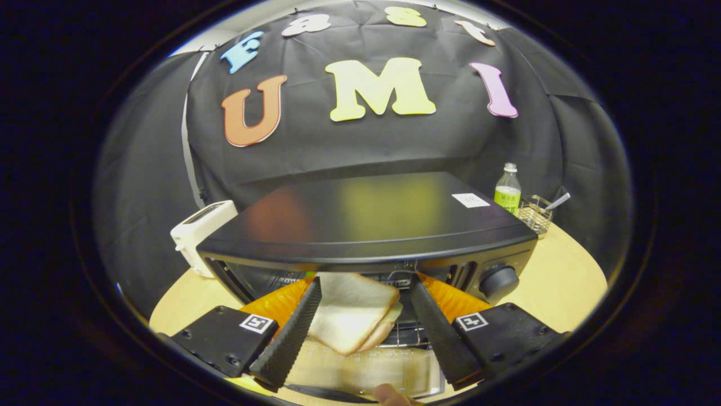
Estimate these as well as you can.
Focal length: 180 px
direct distance the open toaster oven at column 366, row 225–the spot at column 262, row 168: 56.1 cm
distance from camera to the spot at column 392, row 74: 45.3 cm
real distance the spot at column 428, row 242 to the spot at column 425, row 112: 54.2 cm
